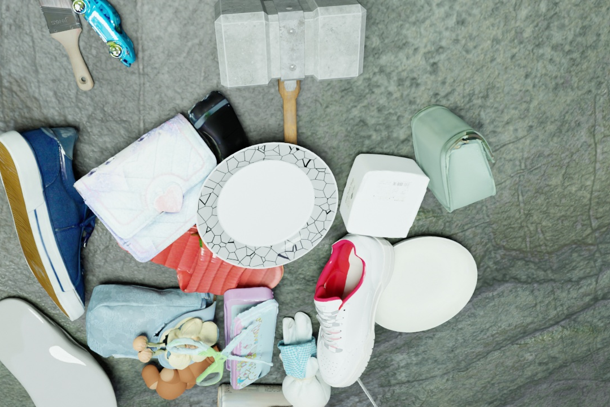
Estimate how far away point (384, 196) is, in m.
0.690
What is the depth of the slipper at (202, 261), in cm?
73.7
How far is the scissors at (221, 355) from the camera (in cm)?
74.0
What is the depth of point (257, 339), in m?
0.766
